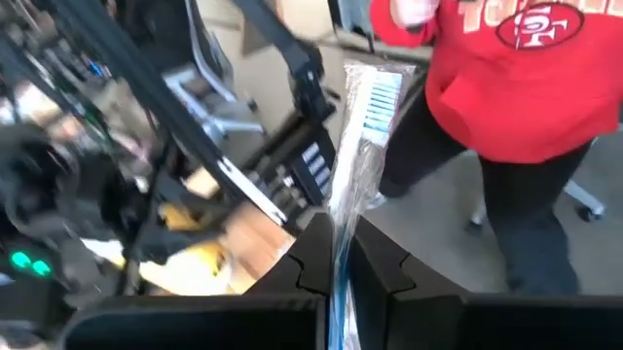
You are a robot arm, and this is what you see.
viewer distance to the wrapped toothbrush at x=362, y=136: 0.113 m.
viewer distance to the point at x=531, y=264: 0.754 m.
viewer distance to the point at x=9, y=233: 0.307 m.
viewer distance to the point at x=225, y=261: 0.542 m.
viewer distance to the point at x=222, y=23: 3.562 m.
